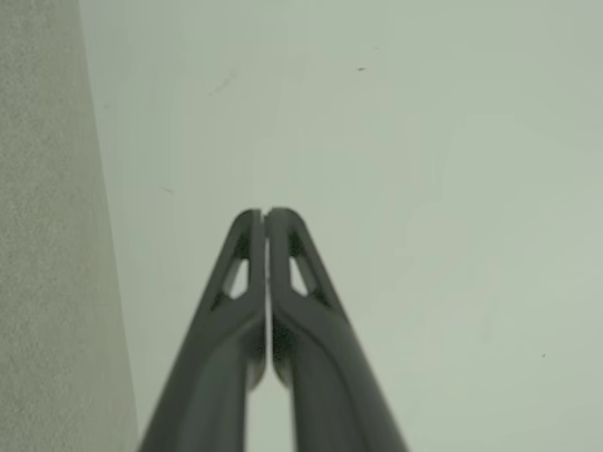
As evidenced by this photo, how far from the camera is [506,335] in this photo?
0.732 meters

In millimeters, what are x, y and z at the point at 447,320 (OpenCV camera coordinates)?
(178, 114, 721)

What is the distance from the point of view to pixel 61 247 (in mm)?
272

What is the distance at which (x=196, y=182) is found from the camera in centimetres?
61.4

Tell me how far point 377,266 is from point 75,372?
0.438 metres

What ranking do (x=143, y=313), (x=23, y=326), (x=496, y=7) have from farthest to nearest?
(x=143, y=313) > (x=496, y=7) > (x=23, y=326)

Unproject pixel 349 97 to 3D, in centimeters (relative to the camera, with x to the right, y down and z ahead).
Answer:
(4.8, -13.3, 56.0)

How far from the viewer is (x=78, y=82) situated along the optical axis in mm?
298

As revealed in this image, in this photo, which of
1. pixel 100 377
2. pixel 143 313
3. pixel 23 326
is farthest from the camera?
pixel 143 313

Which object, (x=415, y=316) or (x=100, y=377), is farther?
(x=415, y=316)

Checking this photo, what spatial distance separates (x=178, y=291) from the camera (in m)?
0.703

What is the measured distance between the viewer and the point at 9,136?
215mm

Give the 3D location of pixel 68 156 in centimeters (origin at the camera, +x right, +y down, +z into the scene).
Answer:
(-12.4, -3.6, 27.6)

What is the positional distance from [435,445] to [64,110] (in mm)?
782

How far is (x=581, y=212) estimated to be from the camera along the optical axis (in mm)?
632

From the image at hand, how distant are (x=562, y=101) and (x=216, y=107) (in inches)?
13.91

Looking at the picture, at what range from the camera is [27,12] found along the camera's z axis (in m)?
0.225

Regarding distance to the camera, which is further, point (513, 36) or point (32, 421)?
point (513, 36)

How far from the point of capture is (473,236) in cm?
65.3

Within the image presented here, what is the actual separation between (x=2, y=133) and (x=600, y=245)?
2.100 ft

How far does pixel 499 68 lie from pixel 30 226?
47.0 cm

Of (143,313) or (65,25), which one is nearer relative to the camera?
(65,25)

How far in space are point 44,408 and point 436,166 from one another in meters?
0.462
